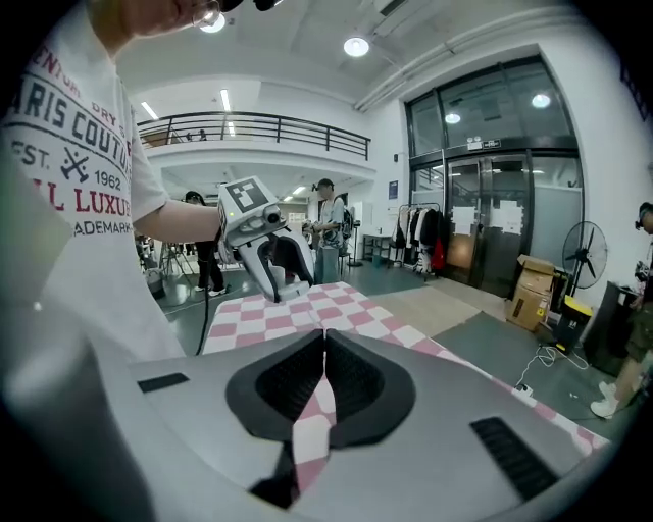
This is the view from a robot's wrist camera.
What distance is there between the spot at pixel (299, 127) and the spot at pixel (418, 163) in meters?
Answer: 3.01 m.
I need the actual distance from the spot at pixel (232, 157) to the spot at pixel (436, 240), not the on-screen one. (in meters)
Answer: 4.62 m.
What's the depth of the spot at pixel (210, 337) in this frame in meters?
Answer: 0.36 m.
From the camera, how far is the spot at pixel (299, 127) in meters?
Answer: 3.14 m.
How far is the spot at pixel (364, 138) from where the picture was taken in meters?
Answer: 3.86 m.
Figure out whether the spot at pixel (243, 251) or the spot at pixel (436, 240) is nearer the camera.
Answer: The spot at pixel (243, 251).
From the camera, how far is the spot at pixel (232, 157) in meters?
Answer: 2.78 m.
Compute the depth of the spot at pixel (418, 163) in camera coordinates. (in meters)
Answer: 2.99 m.
